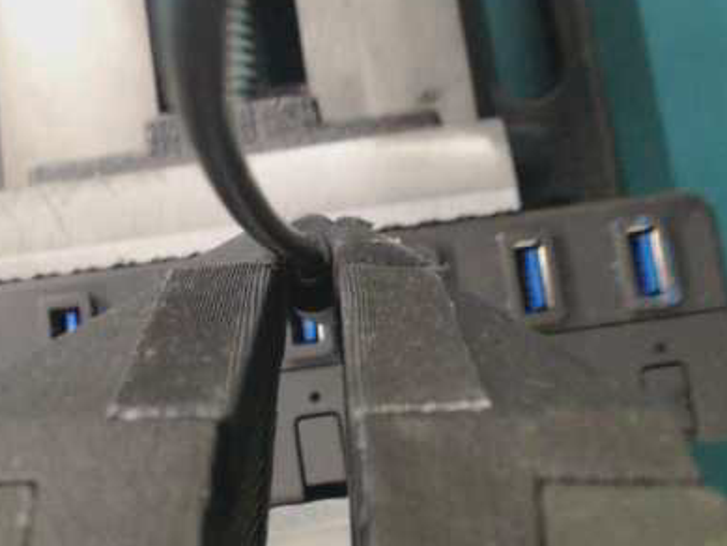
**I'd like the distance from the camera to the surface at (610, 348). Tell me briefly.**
Approximately 218 mm.

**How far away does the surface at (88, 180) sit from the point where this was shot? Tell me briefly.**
Maybe 220 mm.

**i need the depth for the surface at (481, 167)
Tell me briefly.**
Roughly 222 mm.

